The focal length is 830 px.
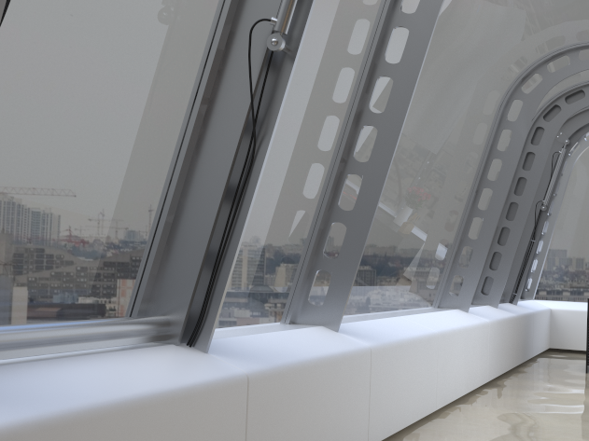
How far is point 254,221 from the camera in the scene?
4159 mm

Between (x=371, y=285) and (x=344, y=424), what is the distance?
189 cm

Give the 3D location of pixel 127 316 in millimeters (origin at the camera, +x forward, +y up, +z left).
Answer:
(3410, -398, 691)

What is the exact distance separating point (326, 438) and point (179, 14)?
2.20m

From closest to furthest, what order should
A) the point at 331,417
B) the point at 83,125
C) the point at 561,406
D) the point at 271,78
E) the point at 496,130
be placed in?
the point at 83,125
the point at 271,78
the point at 331,417
the point at 561,406
the point at 496,130

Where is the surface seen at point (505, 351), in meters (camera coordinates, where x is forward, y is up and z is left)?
(8.72, -1.39, -2.22)

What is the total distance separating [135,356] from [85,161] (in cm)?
74

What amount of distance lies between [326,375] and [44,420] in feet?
6.76

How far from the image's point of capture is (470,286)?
800cm

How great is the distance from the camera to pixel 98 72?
281 centimetres

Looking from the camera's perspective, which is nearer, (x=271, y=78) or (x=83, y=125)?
(x=83, y=125)

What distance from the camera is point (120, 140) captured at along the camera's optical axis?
119 inches

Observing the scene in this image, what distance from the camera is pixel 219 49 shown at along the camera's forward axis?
11.0 ft

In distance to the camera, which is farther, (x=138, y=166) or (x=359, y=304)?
(x=359, y=304)

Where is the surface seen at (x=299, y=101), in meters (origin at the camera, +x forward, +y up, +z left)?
(4.20, 0.60, -0.02)

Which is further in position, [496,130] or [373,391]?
[496,130]

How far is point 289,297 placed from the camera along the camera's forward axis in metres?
4.85

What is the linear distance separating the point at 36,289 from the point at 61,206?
303 mm

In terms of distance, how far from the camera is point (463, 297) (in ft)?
26.3

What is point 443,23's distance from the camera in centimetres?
573

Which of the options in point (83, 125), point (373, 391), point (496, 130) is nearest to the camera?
point (83, 125)

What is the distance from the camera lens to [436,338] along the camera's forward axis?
19.9ft

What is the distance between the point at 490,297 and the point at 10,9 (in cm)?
780
